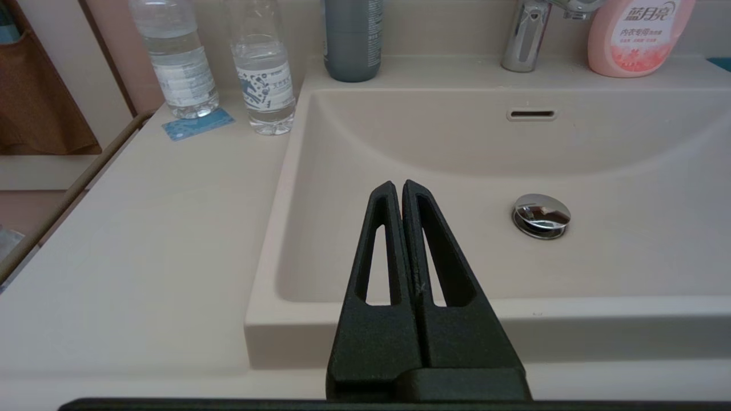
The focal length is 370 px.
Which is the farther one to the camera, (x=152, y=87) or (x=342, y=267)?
(x=152, y=87)

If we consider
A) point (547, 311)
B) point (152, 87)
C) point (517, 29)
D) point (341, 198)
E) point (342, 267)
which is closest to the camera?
point (547, 311)

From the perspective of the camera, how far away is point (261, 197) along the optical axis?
38.5 centimetres

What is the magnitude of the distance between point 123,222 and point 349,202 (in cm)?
22.6

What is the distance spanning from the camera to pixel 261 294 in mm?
227

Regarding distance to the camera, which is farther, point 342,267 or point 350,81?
point 350,81

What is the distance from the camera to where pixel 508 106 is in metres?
0.48

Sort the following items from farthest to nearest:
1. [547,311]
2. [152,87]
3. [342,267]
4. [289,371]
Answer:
[152,87]
[342,267]
[289,371]
[547,311]

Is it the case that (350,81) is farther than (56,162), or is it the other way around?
(56,162)

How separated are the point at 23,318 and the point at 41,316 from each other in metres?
0.01

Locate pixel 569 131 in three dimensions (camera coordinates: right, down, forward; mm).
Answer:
(271, -107, 490)

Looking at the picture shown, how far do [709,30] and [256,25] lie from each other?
618 mm

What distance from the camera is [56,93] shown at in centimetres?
55.4

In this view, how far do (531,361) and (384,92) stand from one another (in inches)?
13.49

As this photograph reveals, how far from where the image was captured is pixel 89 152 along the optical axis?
626 millimetres

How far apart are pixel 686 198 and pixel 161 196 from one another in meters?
0.62

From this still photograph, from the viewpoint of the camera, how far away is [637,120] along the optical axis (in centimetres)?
48.3

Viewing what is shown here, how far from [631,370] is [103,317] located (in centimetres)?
38.7

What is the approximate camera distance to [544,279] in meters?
0.39

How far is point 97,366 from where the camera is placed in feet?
0.85

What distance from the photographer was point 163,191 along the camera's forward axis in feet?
1.28

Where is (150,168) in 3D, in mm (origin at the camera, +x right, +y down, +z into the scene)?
(-244, -49, 419)

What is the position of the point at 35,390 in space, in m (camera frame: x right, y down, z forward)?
(-0.221, 0.120, 0.247)
